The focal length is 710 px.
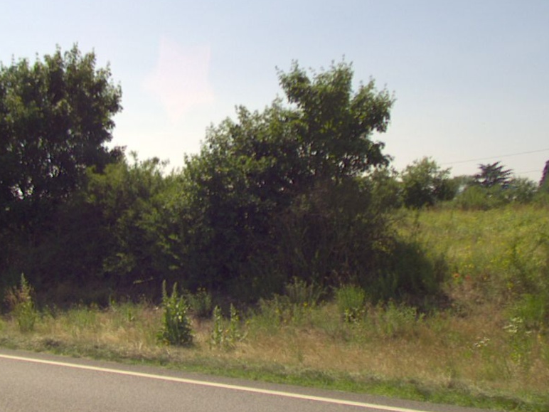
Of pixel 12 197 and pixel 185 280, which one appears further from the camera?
pixel 12 197

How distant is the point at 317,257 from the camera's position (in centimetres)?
1355

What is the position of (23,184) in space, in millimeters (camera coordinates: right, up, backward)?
(-7096, 613, -19351)

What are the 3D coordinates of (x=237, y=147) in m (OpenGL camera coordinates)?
(-0.80, 1.20, -15.17)

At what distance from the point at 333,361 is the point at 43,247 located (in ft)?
30.8

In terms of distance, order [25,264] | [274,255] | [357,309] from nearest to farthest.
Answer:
[357,309] → [274,255] → [25,264]

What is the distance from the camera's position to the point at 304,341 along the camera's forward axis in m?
10.3

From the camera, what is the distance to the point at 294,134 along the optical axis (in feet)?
48.9

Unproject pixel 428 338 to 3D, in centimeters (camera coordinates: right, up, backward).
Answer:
(219, -189, -1087)

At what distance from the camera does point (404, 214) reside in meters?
14.0

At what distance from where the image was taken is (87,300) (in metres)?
15.1

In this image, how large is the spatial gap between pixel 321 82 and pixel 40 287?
8107 millimetres

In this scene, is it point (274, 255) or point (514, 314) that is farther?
point (274, 255)

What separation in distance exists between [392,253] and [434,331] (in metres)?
2.59

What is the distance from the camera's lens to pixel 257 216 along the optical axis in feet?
47.4

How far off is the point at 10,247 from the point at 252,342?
10.5 meters

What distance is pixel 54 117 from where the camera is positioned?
57.7 feet

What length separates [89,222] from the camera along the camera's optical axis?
54.1 feet

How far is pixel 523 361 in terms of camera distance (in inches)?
343

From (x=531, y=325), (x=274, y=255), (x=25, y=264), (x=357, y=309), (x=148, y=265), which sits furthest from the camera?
(x=25, y=264)

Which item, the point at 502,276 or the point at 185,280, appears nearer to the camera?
the point at 502,276

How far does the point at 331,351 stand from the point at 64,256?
29.5 ft

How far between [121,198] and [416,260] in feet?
22.2
